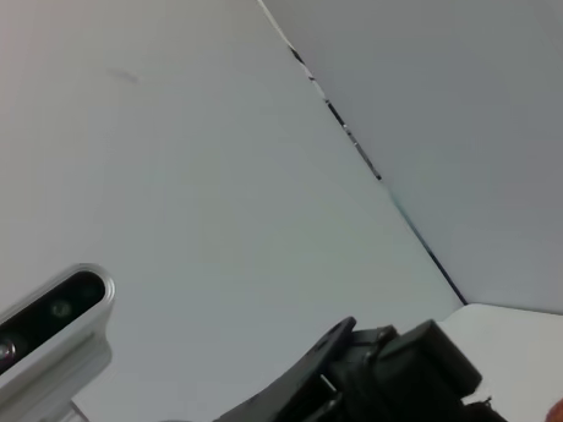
> Tell me how far into the scene the surface at x=258, y=283 sits, measured from the camera.
79.6 centimetres.
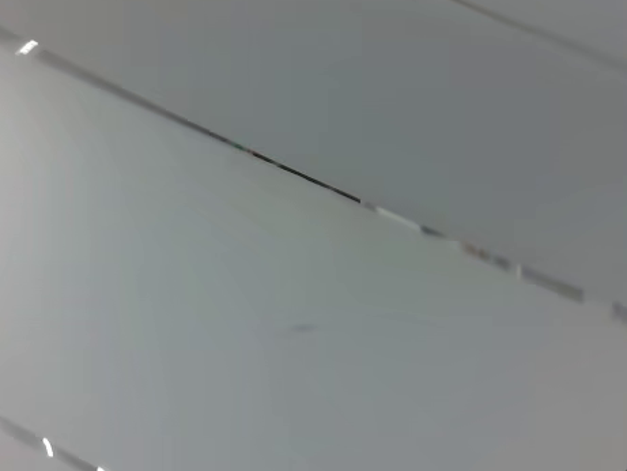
> Tell me how far into the scene the surface at x=302, y=384 sits, measured from the camera.
90.7 centimetres.
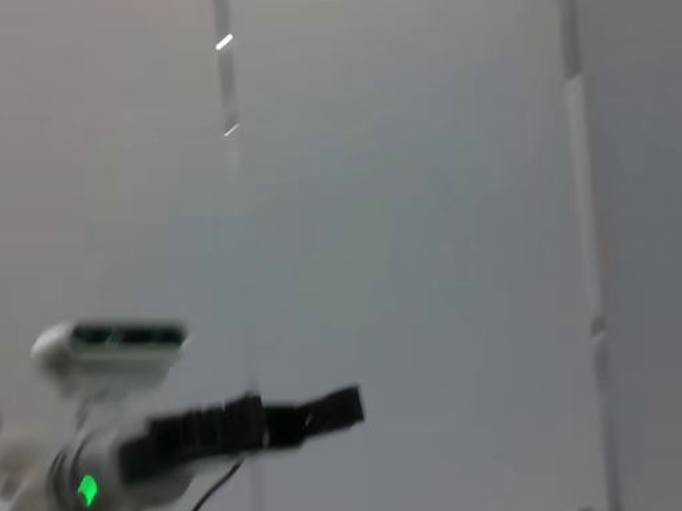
> Tell me how far into the scene the surface at x=608, y=18 sits, measured from the camera.
91.2 centimetres.
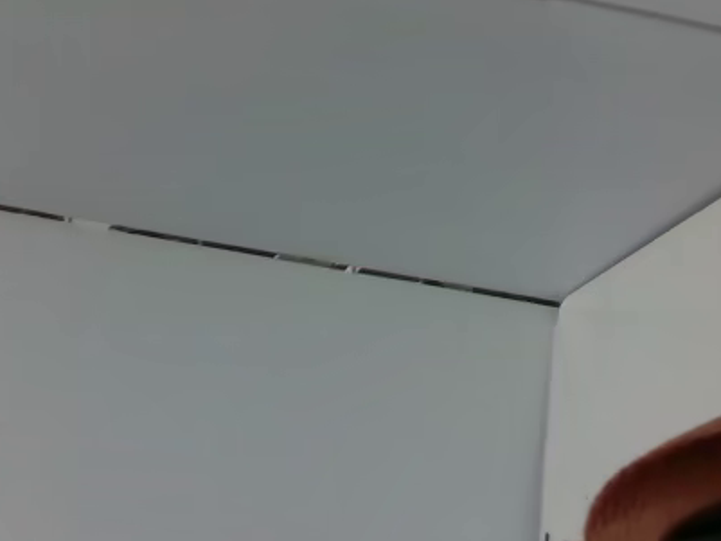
> Tell me how far into the scene the surface at x=614, y=261 sits, measured from the camera.
76.4 centimetres.
